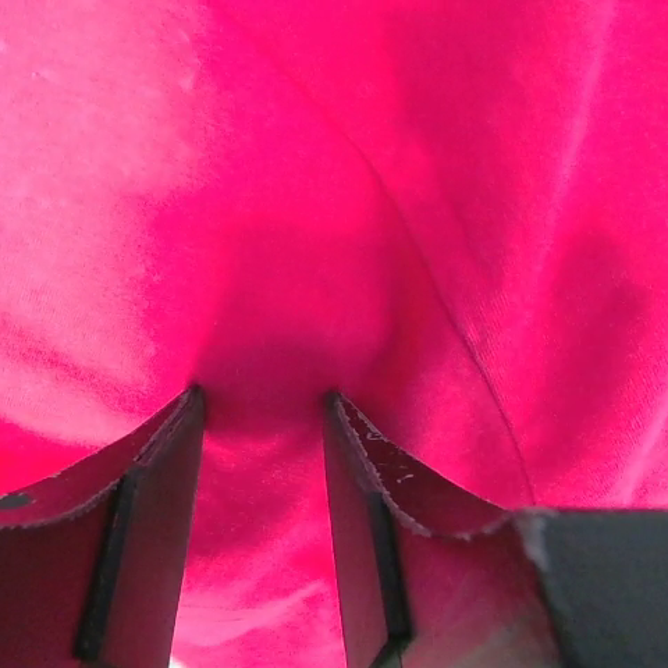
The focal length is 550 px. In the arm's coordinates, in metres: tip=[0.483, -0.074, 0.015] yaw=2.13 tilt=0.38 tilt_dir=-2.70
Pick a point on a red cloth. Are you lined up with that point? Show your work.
Red cloth: pixel (446, 212)
Going straight down, the gripper lands at: (263, 402)
Error right in the image ≈ 0.041 m
Error up in the image ≈ 0.054 m
Image right, in the arm's axes = (cos(yaw), sin(yaw)) = (cos(2.13), sin(2.13)) = (-0.531, 0.848)
Image up, in the arm's axes = (-sin(yaw), cos(yaw)) = (-0.848, -0.531)
Move = error right * image right + error up * image up = 0.041 * (-0.531, 0.848) + 0.054 * (-0.848, -0.531) = (-0.068, 0.006) m
Goal = tip + move = (0.483, -0.074) + (-0.068, 0.006) = (0.415, -0.068) m
Distance to move = sqrt((-0.068)^2 + 0.006^2) = 0.068 m
Lined up (within 0.02 m)? 0.068 >= 0.02, so no
